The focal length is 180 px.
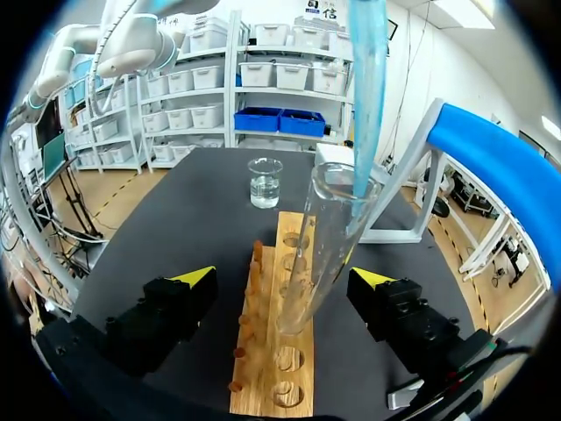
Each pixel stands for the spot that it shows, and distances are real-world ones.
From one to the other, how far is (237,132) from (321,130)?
0.784m

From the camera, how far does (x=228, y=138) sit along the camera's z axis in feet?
5.637

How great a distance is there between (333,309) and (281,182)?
318 millimetres

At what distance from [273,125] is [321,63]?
0.725 meters

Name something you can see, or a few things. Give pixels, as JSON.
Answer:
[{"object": "glass test tube", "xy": [323, 254]}]

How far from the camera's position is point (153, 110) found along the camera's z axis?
1.895 meters

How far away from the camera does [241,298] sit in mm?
214

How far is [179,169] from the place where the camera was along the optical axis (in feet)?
1.579

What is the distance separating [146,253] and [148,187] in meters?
1.992

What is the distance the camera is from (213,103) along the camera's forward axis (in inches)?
74.68

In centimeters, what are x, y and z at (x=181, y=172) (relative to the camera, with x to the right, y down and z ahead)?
(-29.4, -9.2, 47.0)

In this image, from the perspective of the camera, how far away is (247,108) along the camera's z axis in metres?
1.869

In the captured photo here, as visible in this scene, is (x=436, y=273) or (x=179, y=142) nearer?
(x=436, y=273)

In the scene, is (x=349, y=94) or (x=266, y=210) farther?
(x=349, y=94)

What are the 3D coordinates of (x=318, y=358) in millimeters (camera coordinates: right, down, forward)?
(39, 175, 154)

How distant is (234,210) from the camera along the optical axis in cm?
35.7

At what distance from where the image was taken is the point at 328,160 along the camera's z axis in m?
0.432

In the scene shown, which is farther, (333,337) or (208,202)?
(208,202)
